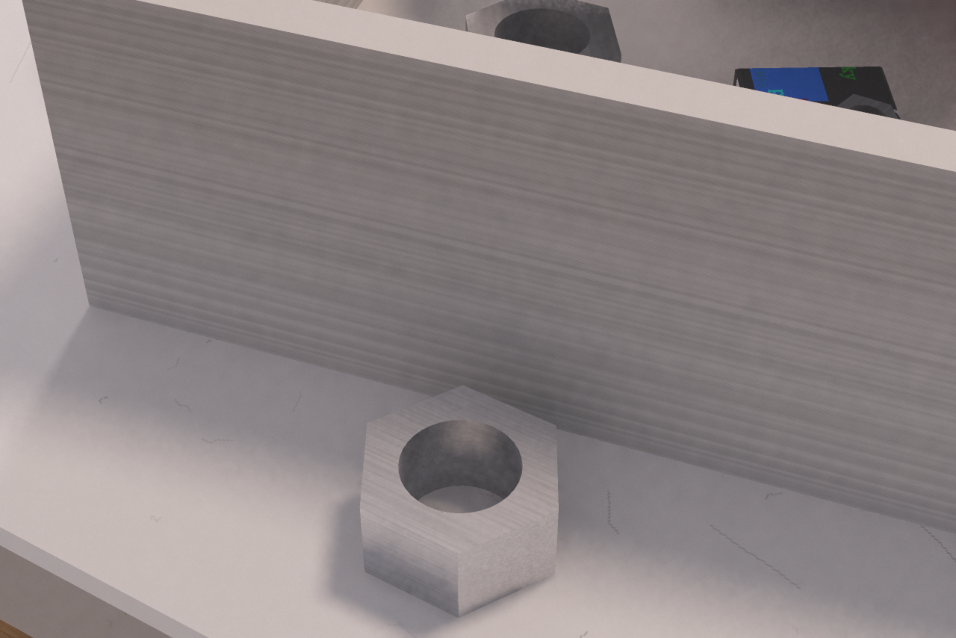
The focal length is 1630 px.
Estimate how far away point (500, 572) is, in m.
0.266
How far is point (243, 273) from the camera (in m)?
0.301
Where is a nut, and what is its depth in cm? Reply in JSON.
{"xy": [460, 544], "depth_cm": 25.8}
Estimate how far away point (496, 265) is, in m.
0.277
